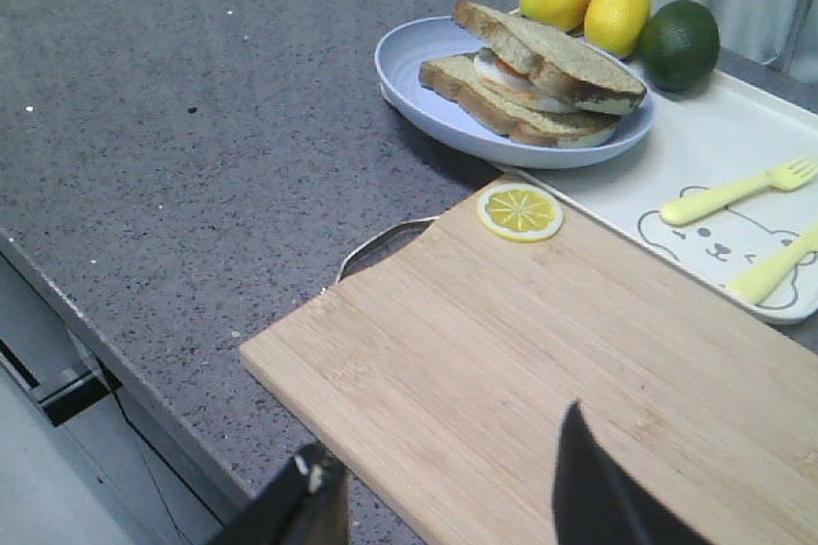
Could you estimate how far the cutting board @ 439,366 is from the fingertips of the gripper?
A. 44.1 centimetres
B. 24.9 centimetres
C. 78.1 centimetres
B. 24.9 centimetres
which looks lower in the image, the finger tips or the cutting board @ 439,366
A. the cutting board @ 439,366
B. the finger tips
B. the finger tips
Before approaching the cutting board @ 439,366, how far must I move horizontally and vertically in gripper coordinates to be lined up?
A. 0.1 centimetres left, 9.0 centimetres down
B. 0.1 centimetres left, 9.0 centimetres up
A. 0.1 centimetres left, 9.0 centimetres down
